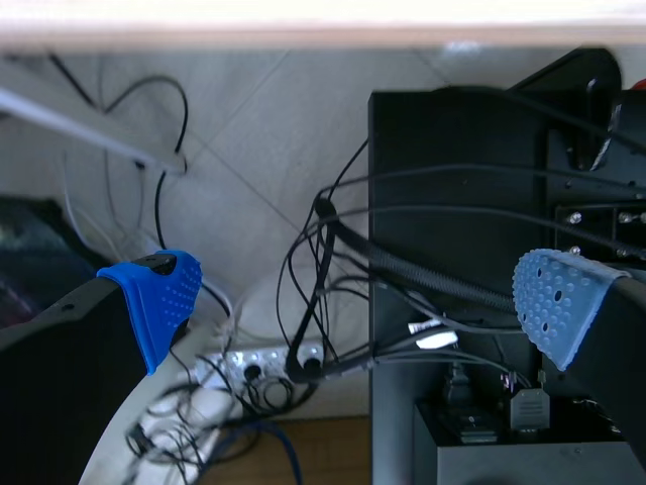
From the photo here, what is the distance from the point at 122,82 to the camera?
84.2 centimetres

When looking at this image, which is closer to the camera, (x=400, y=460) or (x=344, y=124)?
(x=400, y=460)

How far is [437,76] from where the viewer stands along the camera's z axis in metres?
0.849

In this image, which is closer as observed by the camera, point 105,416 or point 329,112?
point 105,416

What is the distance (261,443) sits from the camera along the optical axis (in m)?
0.796

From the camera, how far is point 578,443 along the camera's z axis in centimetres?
30.5

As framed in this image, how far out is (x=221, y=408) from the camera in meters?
0.858

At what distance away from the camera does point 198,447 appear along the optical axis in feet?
2.749

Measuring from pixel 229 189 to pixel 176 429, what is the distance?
0.529 meters

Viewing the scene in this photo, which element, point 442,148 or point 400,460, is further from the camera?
point 400,460

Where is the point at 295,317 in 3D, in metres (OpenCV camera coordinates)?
(-0.068, 0.147, 0.879)

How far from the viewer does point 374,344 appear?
377 mm

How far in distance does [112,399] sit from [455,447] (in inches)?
11.42

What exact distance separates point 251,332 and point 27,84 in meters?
0.626

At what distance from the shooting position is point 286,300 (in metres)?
0.876

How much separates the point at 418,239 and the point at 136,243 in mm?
704

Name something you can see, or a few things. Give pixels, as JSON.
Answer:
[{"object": "black cabinet", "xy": [465, 202]}]

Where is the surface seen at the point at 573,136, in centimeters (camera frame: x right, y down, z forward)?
(22.5, -10.4, 35.7)
